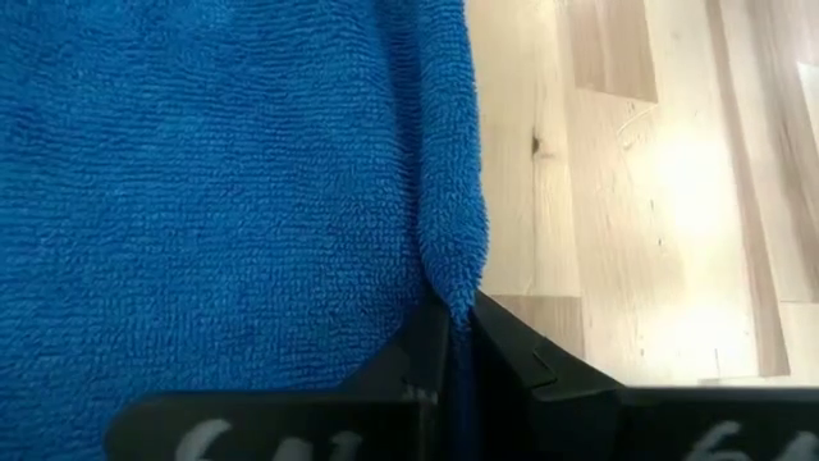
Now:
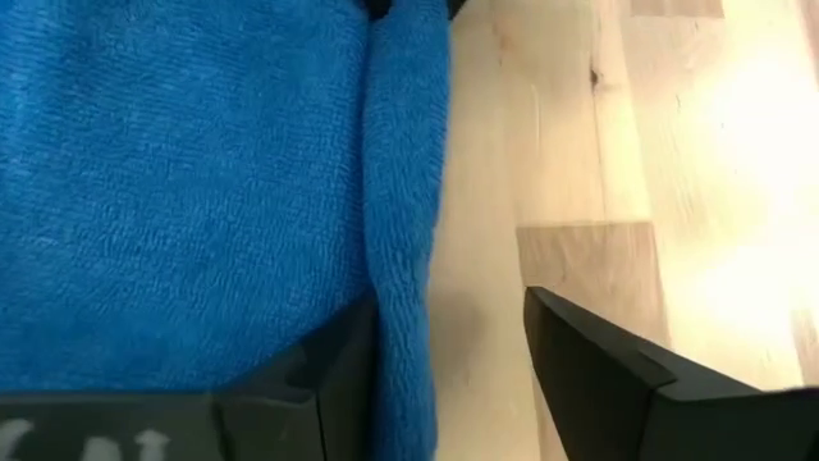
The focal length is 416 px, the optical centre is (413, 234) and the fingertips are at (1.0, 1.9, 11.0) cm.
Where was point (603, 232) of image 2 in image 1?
[531, 304]
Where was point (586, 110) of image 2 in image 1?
[525, 178]
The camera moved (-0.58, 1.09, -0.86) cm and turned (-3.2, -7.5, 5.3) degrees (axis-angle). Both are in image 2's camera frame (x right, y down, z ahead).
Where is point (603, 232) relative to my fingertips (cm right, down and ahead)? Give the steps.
Match in image 1: (531, 304)
Lens distortion: small
Without the rotation = (531, 304) rotated by (3.2, 7.5, -5.3) degrees = (597, 269)
Disparity in y = 269 - 232 = 37 px
Pixels from centre = 269 - 234 = 35 px
Depth = (focal length * move down - pixels from centre * move ahead) / disparity = (416 * 1.09 - 35 * (-0.86)) / 37 = (453.44 - (-30.1)) / 37 = 483.54 / 37 = 13.1 cm
Right of the camera = (x - centre x) * depth / focal length = (603 - 413) * 13.1 / 416 = 6.0 cm
Down from the camera = (y - centre y) * depth / focal length = (232 - 234) * 13.1 / 416 = -0.1 cm
Offset = (right, down, depth) - fingertips = (6.0, -0.1, 13.1) - (1.0, 1.9, 11.0) = (5.0, -2.0, 2.1) cm
If I closed now, would that point be between the fingertips? no
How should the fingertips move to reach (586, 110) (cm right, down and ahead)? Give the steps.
Match in image 1: (525, 178)
Lens distortion: small
Without the rotation = (525, 178) rotated by (3.2, 7.5, -5.3) degrees = (580, 138)
Disparity in y = 138 - 110 = 28 px
Pixels from centre = 138 - 234 = -96 px
Depth = (focal length * move down - pixels from centre * move ahead) / disparity = (416 * 1.09 - (-96) * (-0.86)) / 28 = (453.44 - 82.56) / 28 = 370.88 / 28 = 13.2 cm
Right of the camera = (x - centre x) * depth / focal length = (586 - 413) * 13.2 / 416 = 5.5 cm
Down from the camera = (y - centre y) * depth / focal length = (110 - 234) * 13.2 / 416 = -3.9 cm
Offset = (right, down, depth) - fingertips = (5.5, -3.9, 13.2) - (1.0, 1.9, 11.0) = (4.5, -5.8, 2.2) cm
If I closed now, would that point be between the fingertips? no
